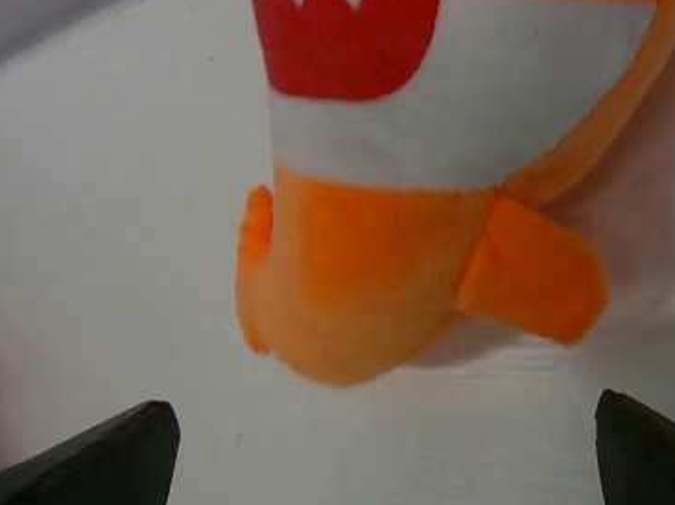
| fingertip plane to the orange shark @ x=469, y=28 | 5 centimetres |
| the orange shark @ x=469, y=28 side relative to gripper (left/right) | right |
